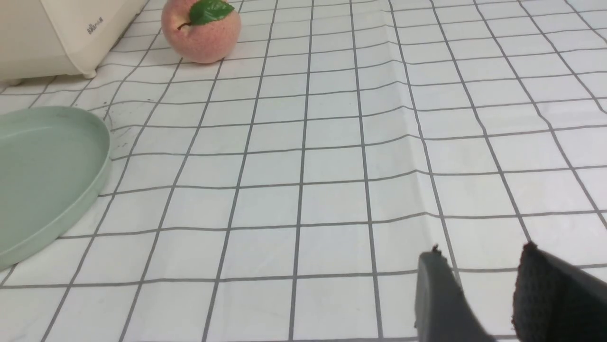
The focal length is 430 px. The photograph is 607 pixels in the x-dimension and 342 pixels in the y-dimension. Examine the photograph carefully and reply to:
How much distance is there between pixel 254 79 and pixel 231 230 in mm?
205

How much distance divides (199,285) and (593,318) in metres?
0.219

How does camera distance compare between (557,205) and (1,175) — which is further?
(1,175)

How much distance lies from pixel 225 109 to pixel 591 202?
303 millimetres

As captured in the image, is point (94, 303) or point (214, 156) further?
point (214, 156)

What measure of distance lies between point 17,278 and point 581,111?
42.7 cm

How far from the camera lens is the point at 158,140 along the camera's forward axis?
386 mm

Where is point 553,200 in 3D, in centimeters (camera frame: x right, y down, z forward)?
(15.3, 1.4, 27.5)

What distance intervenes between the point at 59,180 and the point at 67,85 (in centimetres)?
18.5

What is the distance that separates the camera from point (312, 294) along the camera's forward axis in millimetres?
240

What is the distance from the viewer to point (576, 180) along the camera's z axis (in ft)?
0.935

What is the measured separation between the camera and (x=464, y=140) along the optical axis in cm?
32.9

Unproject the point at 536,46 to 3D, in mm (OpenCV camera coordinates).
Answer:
(211, -125, 409)

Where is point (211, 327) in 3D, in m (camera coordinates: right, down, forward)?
(-0.056, 0.082, 0.238)

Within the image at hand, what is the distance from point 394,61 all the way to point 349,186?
17.7 cm

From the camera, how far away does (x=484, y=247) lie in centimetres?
25.1

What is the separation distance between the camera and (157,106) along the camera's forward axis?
1.430 ft

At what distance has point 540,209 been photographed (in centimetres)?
27.1

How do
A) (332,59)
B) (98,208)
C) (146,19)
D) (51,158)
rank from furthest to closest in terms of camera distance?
(146,19)
(332,59)
(51,158)
(98,208)

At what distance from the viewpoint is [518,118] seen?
341 millimetres

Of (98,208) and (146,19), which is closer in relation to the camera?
(98,208)

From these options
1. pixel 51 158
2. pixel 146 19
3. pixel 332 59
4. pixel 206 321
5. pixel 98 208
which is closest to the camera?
pixel 206 321

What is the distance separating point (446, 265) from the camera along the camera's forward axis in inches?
3.88
